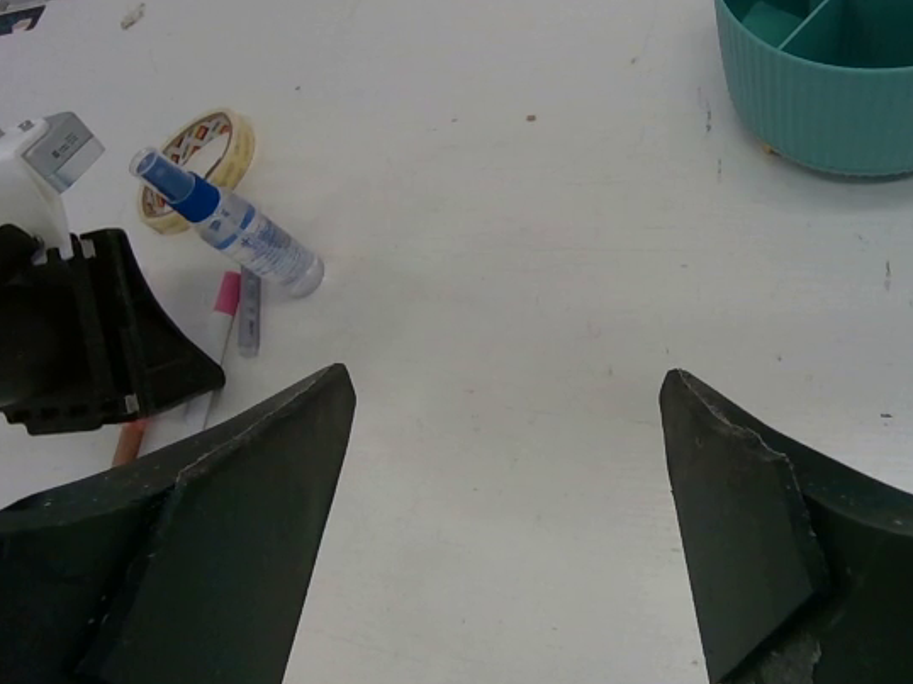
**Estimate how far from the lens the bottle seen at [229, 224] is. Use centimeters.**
Approximately 36.1 cm.

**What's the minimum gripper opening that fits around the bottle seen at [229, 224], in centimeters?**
Approximately 3.1 cm.

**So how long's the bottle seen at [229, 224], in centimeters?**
Approximately 12.8 cm.

